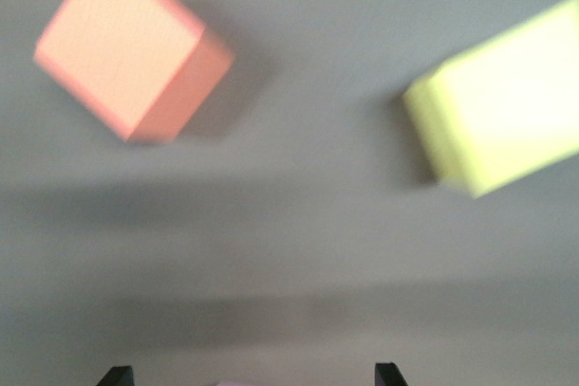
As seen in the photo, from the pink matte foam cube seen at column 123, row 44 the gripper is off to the right.
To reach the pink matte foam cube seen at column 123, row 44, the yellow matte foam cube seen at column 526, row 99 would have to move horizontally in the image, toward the left.
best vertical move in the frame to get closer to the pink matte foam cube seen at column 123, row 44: up
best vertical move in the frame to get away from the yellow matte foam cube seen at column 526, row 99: down
